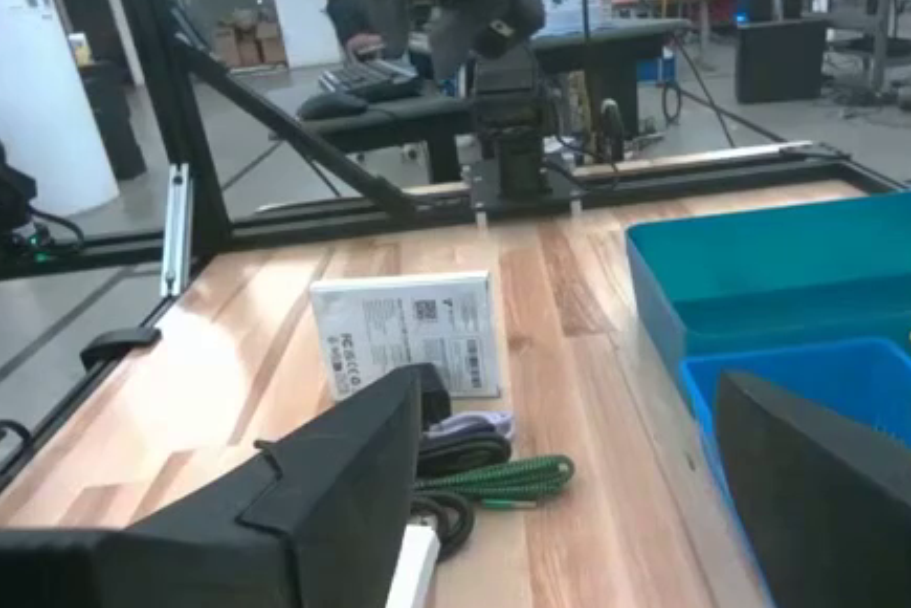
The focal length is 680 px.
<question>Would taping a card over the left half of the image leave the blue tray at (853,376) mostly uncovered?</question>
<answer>yes</answer>
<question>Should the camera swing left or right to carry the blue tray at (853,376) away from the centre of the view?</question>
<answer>left</answer>
